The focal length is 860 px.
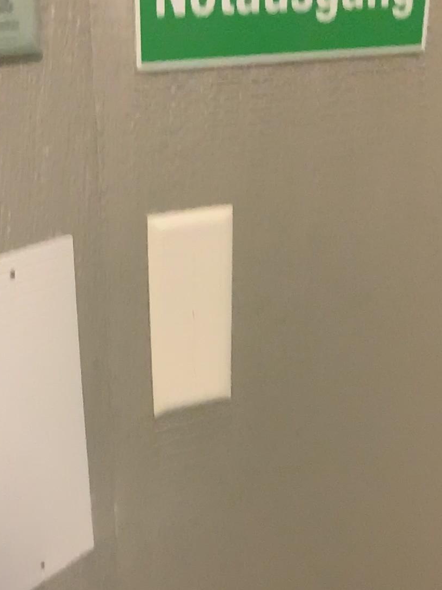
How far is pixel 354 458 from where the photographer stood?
1.03 m

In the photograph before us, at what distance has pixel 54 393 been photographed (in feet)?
2.53

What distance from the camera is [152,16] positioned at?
2.38 ft

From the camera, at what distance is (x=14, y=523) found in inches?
30.6

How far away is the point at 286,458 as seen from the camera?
38.1 inches

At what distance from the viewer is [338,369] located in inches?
38.0

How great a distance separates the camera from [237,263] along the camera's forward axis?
86 centimetres

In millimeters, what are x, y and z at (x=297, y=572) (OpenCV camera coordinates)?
(95, 341, 1051)

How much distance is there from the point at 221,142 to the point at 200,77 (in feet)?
0.21

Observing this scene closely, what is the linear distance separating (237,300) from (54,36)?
31cm

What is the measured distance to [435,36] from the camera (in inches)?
34.5

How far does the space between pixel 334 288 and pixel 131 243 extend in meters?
0.24

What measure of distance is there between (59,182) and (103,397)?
22cm

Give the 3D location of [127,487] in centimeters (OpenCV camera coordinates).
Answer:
(-10, 20, 88)

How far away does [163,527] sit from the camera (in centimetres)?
92

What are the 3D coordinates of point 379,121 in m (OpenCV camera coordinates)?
(0.16, -0.17, 0.88)
